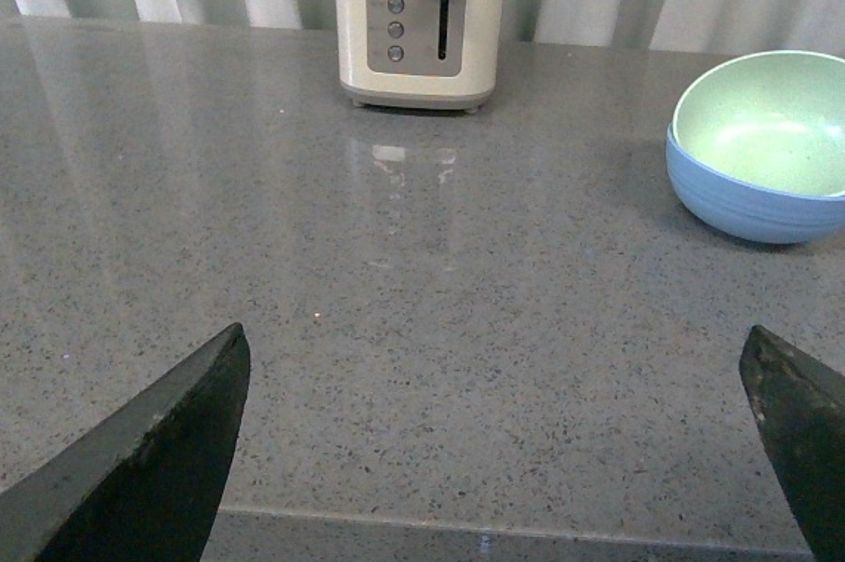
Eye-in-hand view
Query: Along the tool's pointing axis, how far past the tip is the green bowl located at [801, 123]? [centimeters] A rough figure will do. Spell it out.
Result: Thirty-two centimetres
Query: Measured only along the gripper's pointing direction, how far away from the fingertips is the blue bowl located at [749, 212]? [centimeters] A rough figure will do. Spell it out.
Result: Twenty-three centimetres
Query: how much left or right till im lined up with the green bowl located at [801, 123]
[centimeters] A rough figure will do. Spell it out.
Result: Right by twenty-six centimetres
